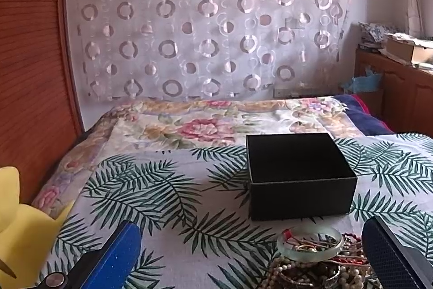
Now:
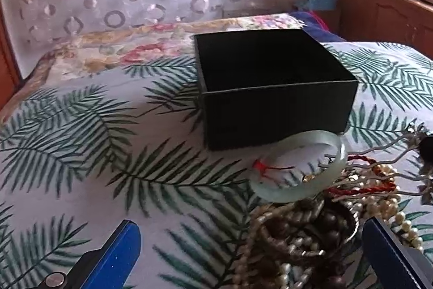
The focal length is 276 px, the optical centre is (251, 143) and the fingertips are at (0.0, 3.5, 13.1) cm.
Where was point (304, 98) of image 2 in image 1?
[317, 191]
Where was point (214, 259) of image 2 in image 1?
[246, 285]
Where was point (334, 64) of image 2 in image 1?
[343, 165]
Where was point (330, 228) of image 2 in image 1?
[323, 273]
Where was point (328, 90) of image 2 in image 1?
[333, 185]
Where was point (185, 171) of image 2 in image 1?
[234, 232]
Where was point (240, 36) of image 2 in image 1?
[280, 138]
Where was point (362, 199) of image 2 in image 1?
[346, 266]
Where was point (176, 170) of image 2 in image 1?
[228, 231]
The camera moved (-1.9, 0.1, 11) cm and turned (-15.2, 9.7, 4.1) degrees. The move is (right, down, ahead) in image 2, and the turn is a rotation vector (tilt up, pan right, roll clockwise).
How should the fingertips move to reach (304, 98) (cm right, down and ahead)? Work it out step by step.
In image 1: (317, 191)
Lens distortion: small
With the camera's turn undone = (317, 191) rotated by (15.2, -9.7, -4.1) degrees = (269, 114)
Shift in x = 269 − 304 = -35 px
Pixels from centre = 269 − 251 = 18 px
Depth = (focal length × move right − pixels from centre × move ahead) / shift = (276 × (-1.9) − 18 × 11) / (-35) = (-524.4 − 198) / (-35) = -722.4 / (-35) = 20.6 cm
Right of the camera = (x − centre x) × depth / focal length = (304 − 251) × 20.6 / 276 = 4.0 cm
Down from the camera = (y − centre y) × depth / focal length = (98 − 143) × 20.6 / 276 = -3.4 cm
Offset = (right, down, depth) − fingertips = (4.0, -3.4, 20.6) − (0.0, 3.5, 13.1) = (4.0, -6.9, 7.5) cm
If I closed now, would that point be between the fingertips? no
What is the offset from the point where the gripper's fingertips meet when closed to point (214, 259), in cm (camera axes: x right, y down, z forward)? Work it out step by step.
In image 1: (246, 285)
Lens distortion: too large to triangulate
Depth by eye ≈ 15.8 cm
Right of the camera ≈ -2.3 cm
Down from the camera ≈ 7.1 cm
Offset = (right, down, depth) − fingertips = (-2.3, 7.1, 15.8) − (0.0, 3.5, 13.1) = (-2.3, 3.6, 2.7) cm
If I closed now, would that point be between the fingertips? no
